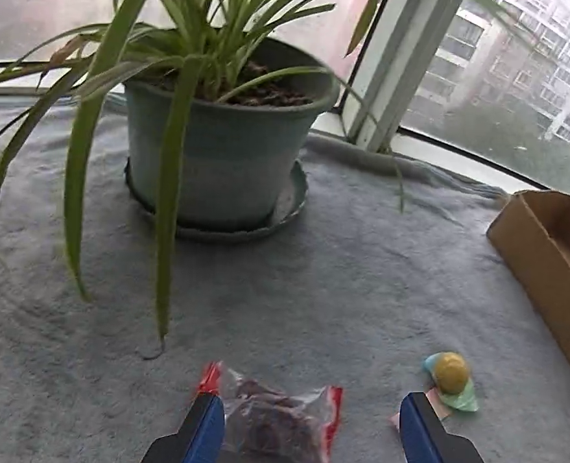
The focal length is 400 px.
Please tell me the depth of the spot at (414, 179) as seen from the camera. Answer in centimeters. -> 42.9
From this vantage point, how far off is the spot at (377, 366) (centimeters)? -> 24.8
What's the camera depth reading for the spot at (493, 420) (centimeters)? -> 23.5
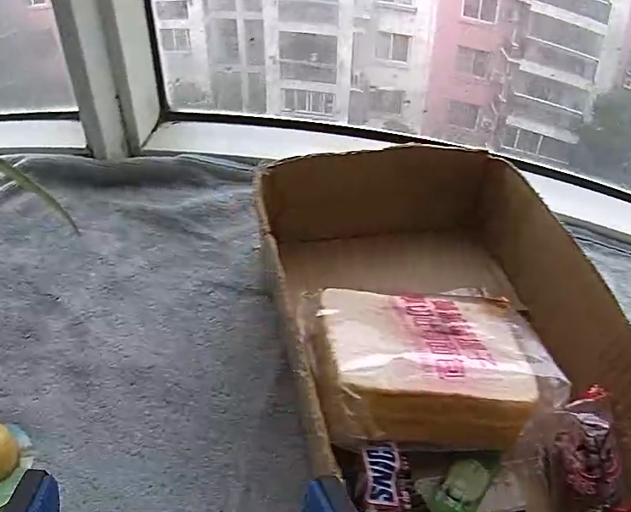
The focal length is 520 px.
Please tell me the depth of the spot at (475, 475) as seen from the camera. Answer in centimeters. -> 22.4
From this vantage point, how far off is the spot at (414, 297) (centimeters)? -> 26.6
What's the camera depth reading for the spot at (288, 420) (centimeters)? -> 25.0
